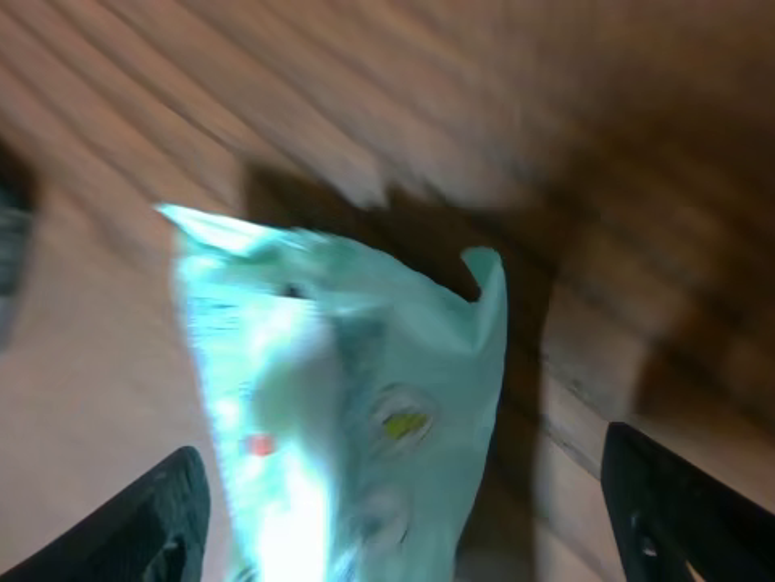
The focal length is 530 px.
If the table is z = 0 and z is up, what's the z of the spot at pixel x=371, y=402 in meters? Approximately 0.031 metres
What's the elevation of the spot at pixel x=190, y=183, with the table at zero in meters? Approximately 0.000 metres
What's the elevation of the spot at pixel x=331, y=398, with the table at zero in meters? Approximately 0.036 metres
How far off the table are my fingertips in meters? Approximately 0.029 metres
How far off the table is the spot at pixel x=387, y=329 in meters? Approximately 0.025 metres
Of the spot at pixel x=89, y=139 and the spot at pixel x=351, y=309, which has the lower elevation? The spot at pixel x=89, y=139
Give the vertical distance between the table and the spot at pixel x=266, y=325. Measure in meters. Approximately 0.035 metres
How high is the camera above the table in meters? Approximately 0.105 metres
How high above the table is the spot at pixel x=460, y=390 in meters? Approximately 0.015 metres
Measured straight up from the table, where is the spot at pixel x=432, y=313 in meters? Approximately 0.017 metres
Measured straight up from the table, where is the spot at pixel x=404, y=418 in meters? Approximately 0.026 metres
